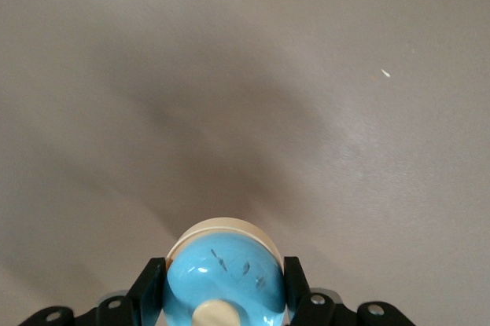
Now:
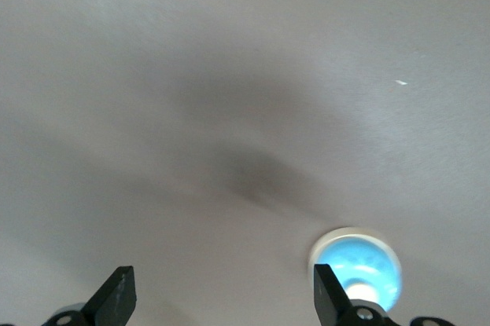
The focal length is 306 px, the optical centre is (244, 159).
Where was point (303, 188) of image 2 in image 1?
[257, 167]
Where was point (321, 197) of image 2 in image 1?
[274, 181]
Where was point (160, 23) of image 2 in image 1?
out of view
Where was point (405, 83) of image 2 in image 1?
[389, 75]
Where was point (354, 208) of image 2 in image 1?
[307, 199]
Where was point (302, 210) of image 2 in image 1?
[251, 191]
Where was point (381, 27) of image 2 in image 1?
[379, 8]
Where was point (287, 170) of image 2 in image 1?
[244, 143]
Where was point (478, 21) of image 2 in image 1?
[475, 27]
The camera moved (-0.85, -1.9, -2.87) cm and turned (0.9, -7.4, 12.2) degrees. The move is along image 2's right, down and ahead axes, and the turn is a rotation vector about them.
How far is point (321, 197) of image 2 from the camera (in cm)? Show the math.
Same point in image 1: (274, 181)
Lens distortion: small
Corrected for the turn = (274, 181) rotated by (-0.9, 7.4, -12.2) degrees = (319, 175)
Parallax in y = 175 - 197 = -22 px
Pixels from centre = 175 - 159 = 16 px
Depth = (focal length · move down - pixels from centre · move ahead) / parallax = (306 · (-1.9) - 16 · (-2.87)) / (-22) = (-581.4 - (-45.92)) / (-22) = -535.48 / (-22) = 24.3 cm
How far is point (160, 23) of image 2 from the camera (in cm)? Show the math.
Same point in image 1: out of view, so can't triangulate
Estimated depth ≈ 23.5 cm
